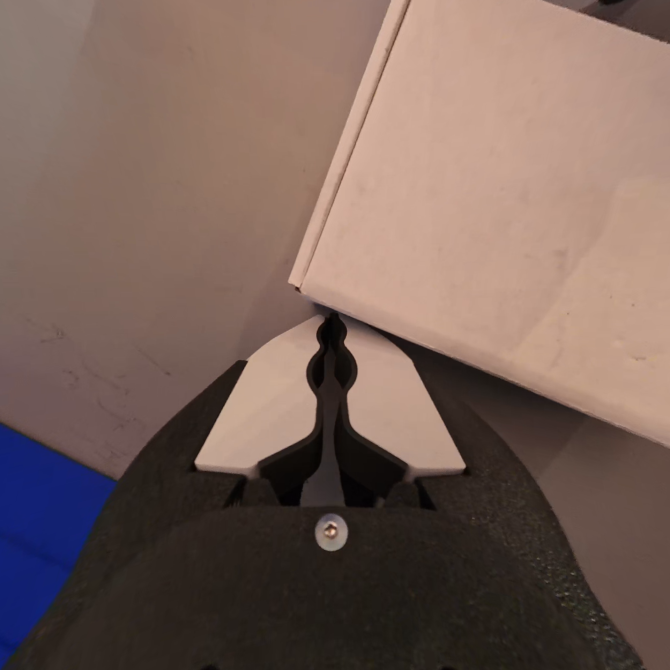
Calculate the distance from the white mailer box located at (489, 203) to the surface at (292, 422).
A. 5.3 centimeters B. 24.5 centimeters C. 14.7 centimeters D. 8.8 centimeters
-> D
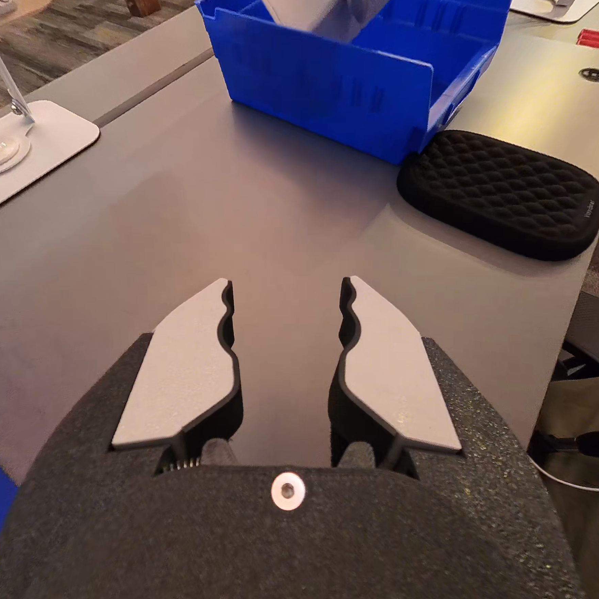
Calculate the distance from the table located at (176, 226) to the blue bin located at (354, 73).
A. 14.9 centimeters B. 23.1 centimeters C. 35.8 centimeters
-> B
